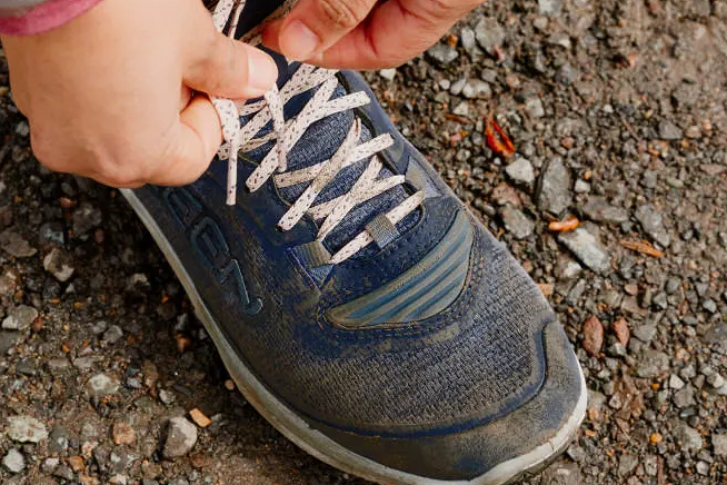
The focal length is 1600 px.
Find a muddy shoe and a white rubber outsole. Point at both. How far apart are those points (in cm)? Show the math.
Muddy shoe: at (354, 258), depth ~ 54.3 cm
White rubber outsole: at (331, 447), depth ~ 54.2 cm
Offset in the image plane ~ 6.4 cm
Depth offset = 54.3 - 54.2 = 0.1 cm
Distance = sqrt(offset in the image plane**2 + depth offset**2) = sqrt(6.4**2 + 0.1**2) = 6.4 cm
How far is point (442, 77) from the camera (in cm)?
62.8
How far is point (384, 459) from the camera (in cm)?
53.6
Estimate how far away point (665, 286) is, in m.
0.593
